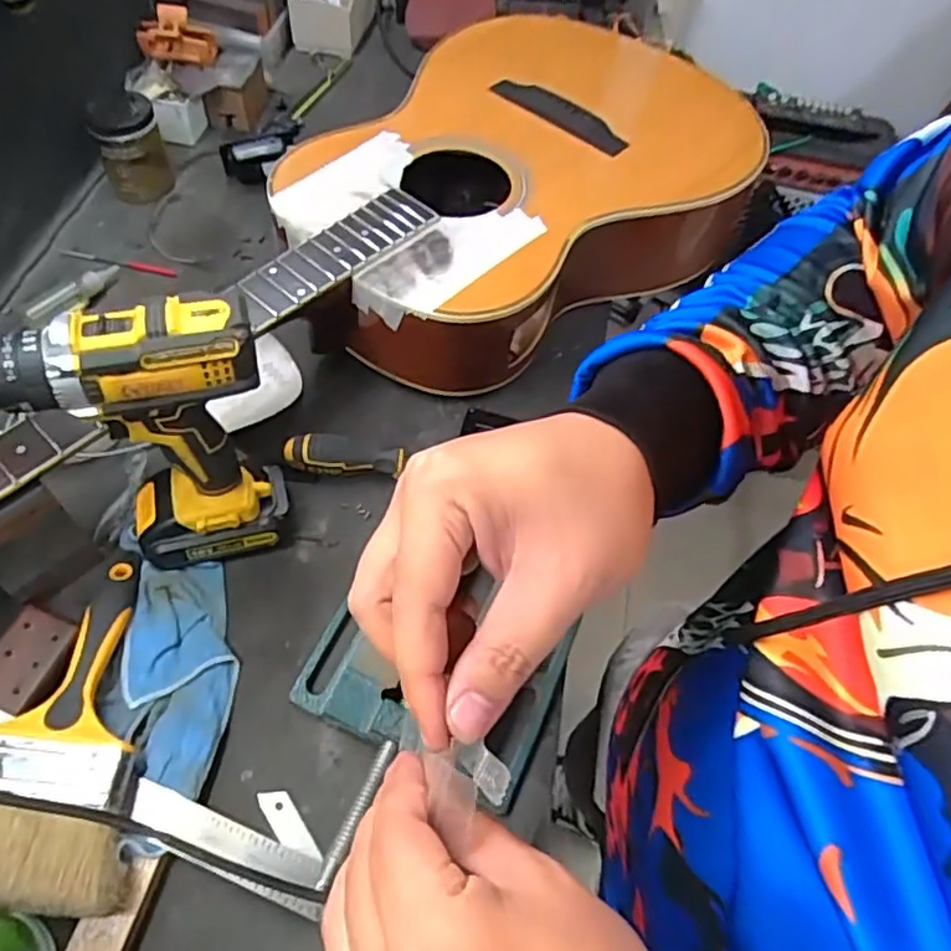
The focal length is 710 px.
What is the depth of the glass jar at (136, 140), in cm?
76.2
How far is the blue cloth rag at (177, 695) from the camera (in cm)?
48.8
